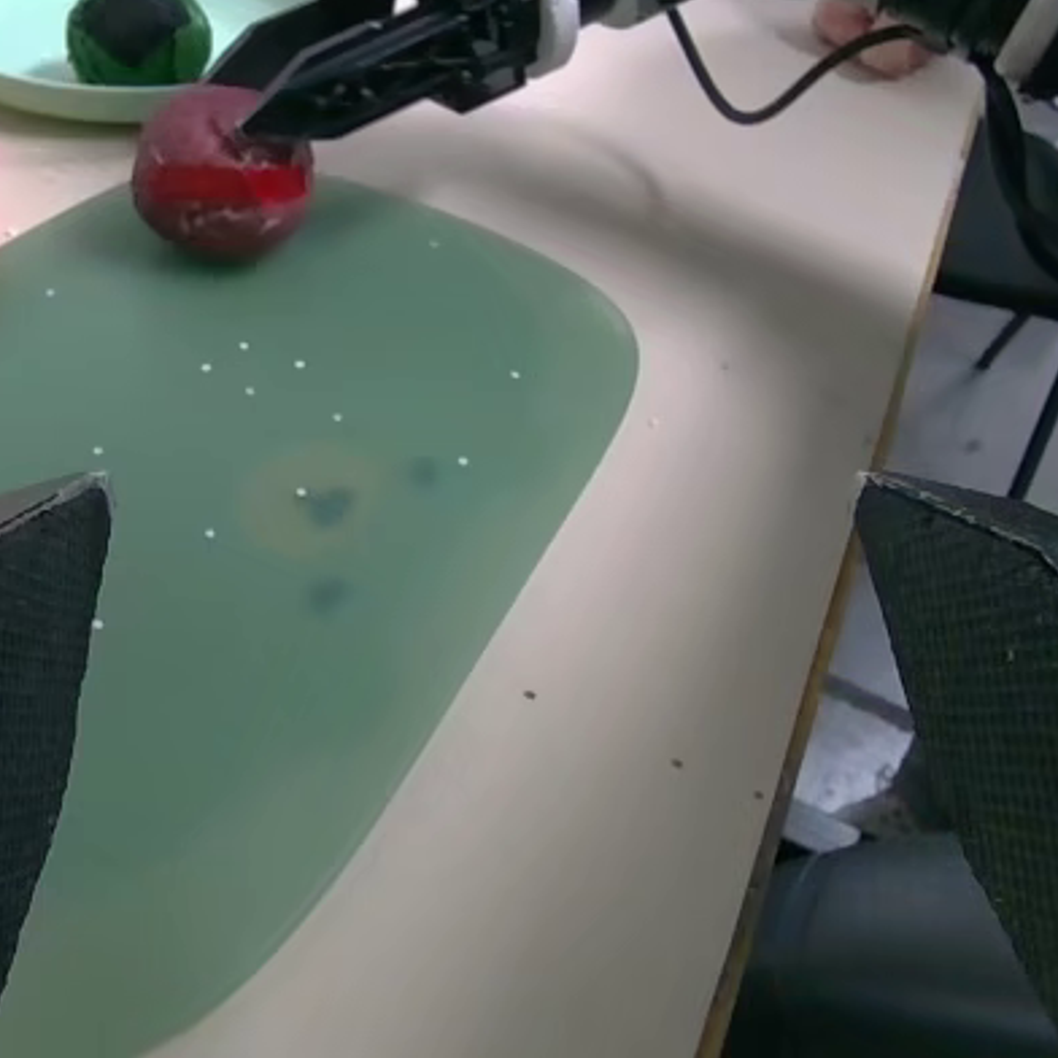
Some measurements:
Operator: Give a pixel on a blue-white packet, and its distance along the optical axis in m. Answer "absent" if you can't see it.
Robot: absent
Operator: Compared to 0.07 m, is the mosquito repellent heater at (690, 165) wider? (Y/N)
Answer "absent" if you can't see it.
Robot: absent
